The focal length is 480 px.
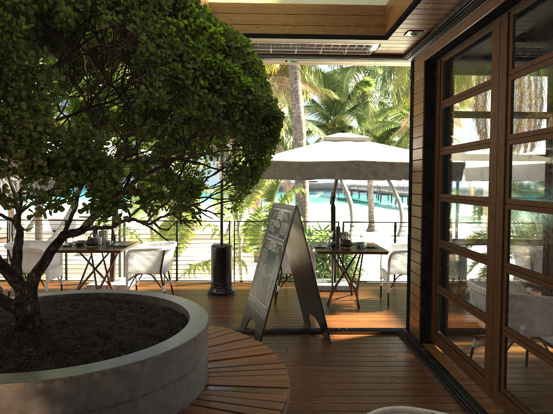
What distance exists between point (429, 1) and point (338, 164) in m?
2.17

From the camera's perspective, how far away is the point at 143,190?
170 centimetres

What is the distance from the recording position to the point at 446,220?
4508 millimetres

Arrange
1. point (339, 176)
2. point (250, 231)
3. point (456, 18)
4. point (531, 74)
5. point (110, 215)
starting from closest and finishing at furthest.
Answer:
point (110, 215) < point (531, 74) < point (456, 18) < point (339, 176) < point (250, 231)

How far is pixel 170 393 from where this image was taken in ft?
7.34

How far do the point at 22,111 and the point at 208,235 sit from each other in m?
31.4

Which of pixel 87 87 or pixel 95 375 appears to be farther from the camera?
pixel 87 87

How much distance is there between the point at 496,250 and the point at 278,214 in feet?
7.41

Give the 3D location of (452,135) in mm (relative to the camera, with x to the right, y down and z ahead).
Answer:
(1613, -573, 4393)

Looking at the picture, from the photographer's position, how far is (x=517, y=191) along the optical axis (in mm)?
3248

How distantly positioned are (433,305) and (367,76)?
103ft

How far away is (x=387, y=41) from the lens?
457cm

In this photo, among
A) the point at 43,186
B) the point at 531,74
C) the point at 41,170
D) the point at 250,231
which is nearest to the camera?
the point at 41,170

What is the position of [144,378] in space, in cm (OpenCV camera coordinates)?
(-58, 80, 211)

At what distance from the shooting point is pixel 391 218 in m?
53.8

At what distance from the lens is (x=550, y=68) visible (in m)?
2.89

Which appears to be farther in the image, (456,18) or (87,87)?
(456,18)

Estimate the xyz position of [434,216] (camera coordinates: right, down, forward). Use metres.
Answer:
(1.57, 0.19, 4.77)

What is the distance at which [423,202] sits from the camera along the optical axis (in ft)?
15.7

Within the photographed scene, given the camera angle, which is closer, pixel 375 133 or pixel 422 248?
pixel 422 248

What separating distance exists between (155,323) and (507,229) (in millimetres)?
2442

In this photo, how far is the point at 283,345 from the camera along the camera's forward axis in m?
4.77

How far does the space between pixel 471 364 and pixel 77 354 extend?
10.3 ft
